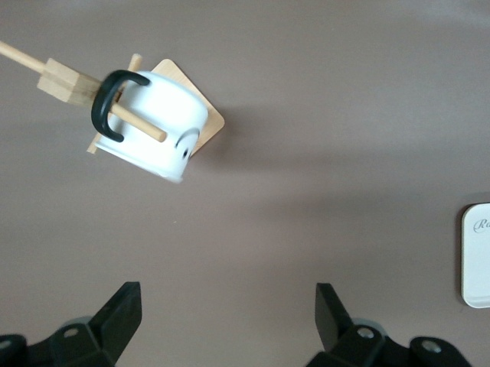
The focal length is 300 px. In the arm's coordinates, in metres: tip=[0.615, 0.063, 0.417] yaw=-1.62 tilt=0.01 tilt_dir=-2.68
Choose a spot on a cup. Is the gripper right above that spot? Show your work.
Cup: at (162, 102)
Going straight down, the gripper lands at: (241, 197)
Offset right in the picture ≈ -0.064 m
Offset up in the picture ≈ 0.130 m
Picture right, in the arm's axes = (cos(yaw), sin(yaw)) = (cos(-1.62), sin(-1.62)) = (-0.049, -0.999)
Picture up, in the arm's axes = (-sin(yaw), cos(yaw)) = (0.999, -0.049)
Move = offset right × picture right + offset up × picture up = -0.064 × (-0.049, -0.999) + 0.130 × (0.999, -0.049) = (0.133, 0.058) m
Target = tip + move = (0.615, 0.063) + (0.133, 0.058) = (0.748, 0.121) m
Distance to move = √(0.133² + 0.058²) = 0.145 m
Lined up (within 0.02 m)? 0.145 ≥ 0.02, so no
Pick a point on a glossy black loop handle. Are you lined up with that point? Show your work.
Glossy black loop handle: at (109, 87)
Going straight down, the gripper lands at: (241, 197)
Offset right in the picture ≈ -0.102 m
Offset up in the picture ≈ 0.139 m
Picture right, in the arm's axes = (cos(yaw), sin(yaw)) = (cos(-1.62), sin(-1.62)) = (-0.049, -0.999)
Picture up, in the arm's axes = (-sin(yaw), cos(yaw)) = (0.999, -0.049)
Move = offset right × picture right + offset up × picture up = -0.102 × (-0.049, -0.999) + 0.139 × (0.999, -0.049) = (0.144, 0.095) m
Target = tip + move = (0.615, 0.063) + (0.144, 0.095) = (0.759, 0.158) m
Distance to move = √(0.144² + 0.095²) = 0.173 m
Lined up (within 0.02 m)? 0.173 ≥ 0.02, so no
